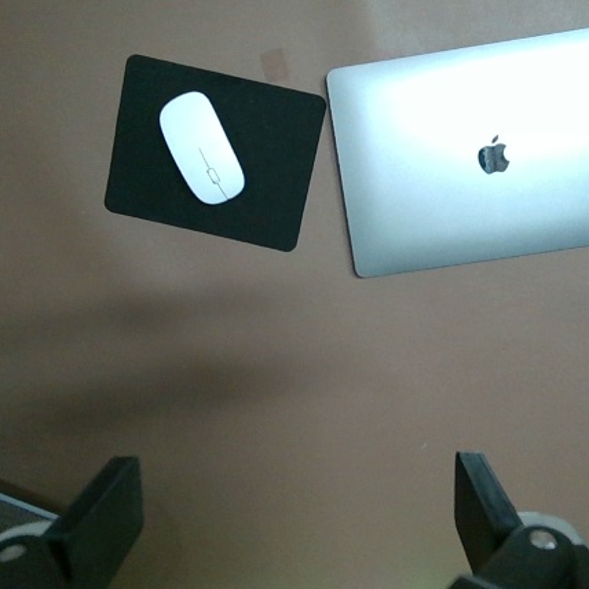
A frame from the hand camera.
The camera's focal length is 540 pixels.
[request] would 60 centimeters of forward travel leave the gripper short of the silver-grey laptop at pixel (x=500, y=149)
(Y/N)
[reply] N
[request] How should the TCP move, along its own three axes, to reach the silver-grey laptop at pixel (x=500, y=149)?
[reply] right by 6.8 inches, up by 5.7 inches and forward by 14.8 inches
